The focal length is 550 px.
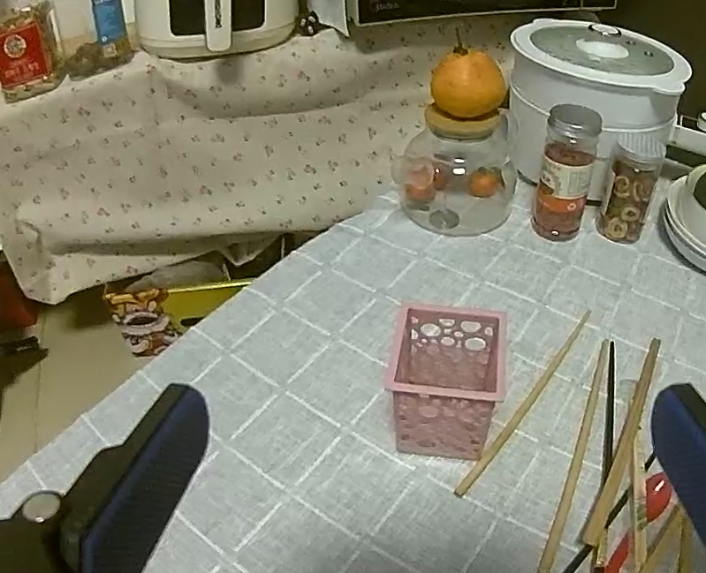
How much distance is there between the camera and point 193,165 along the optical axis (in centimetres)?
71.8

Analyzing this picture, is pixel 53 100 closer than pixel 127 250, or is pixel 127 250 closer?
pixel 53 100

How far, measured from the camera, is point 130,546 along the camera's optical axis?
0.084m

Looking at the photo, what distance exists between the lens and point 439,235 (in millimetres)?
594

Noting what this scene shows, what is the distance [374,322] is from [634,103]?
1.193ft

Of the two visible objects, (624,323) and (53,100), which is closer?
(624,323)

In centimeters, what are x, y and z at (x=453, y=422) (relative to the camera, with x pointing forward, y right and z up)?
(36.0, 6.7, -9.4)

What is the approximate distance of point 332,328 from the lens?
19.82 inches

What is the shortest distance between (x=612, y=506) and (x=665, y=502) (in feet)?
0.143

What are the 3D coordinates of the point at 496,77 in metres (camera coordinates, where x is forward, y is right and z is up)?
(0.509, 0.142, 0.213)

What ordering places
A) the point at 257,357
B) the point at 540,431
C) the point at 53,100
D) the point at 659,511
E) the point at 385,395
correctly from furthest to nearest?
1. the point at 53,100
2. the point at 257,357
3. the point at 385,395
4. the point at 540,431
5. the point at 659,511

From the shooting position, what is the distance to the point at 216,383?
46.4 cm

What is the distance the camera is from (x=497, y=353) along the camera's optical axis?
1.163 feet

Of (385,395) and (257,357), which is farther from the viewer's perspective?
(257,357)

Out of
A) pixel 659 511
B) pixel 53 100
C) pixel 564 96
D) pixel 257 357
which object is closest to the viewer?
pixel 659 511

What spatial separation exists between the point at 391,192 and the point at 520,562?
460 mm

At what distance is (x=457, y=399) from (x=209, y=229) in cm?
51.0

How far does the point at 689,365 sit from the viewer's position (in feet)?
1.421

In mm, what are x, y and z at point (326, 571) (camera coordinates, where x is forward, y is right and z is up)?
(340, -24, -198)

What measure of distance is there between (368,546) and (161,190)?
21.83 inches

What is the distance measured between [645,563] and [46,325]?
0.956 m

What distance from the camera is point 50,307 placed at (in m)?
0.908

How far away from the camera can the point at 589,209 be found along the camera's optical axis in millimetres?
614
